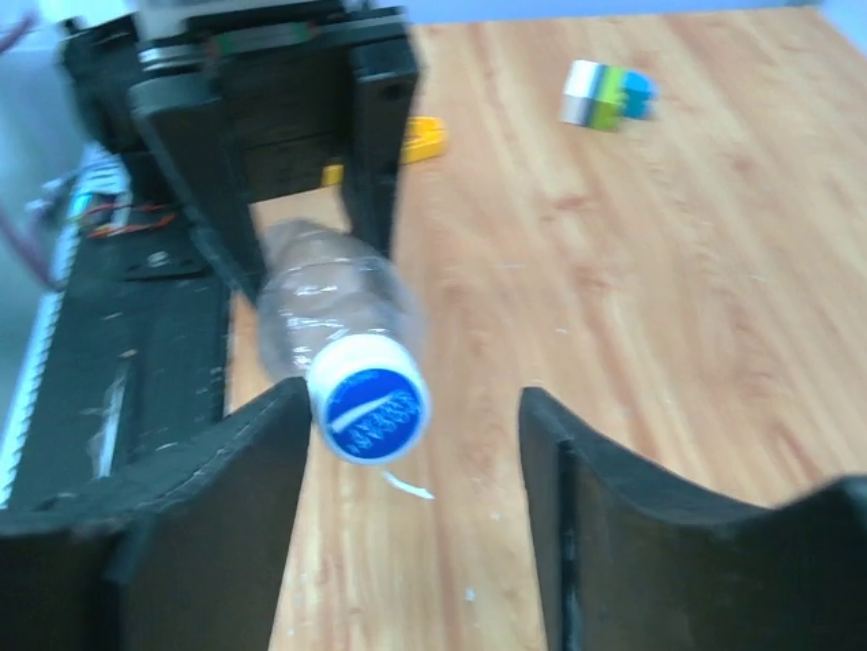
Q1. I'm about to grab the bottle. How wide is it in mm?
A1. I'd say 54 millimeters.

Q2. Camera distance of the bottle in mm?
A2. Roughly 183 millimeters.

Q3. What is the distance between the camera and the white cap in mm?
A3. 154 millimeters or so.

